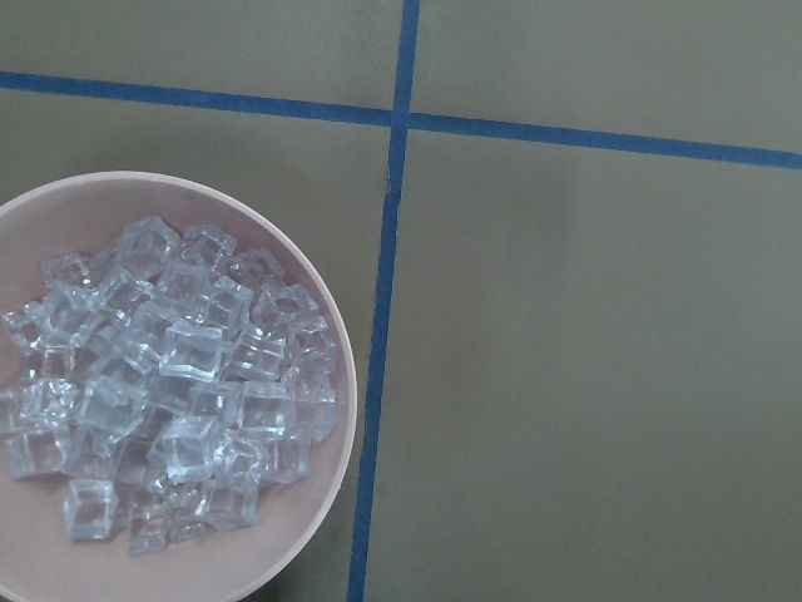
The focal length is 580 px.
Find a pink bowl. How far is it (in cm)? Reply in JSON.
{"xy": [73, 213], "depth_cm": 27.6}
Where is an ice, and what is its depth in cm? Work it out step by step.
Position in the image: (90, 507)
Edge pixels: (90, 479), (90, 538)
Span in pixels = 538 − 479 = 59 px
True span ≈ 3.0 cm
Depth = focal length × true span ÷ span in pixels = 580 × 3.0 ÷ 59 = 29.5 cm
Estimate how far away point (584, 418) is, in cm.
36.2
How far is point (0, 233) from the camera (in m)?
0.262
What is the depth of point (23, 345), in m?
0.302
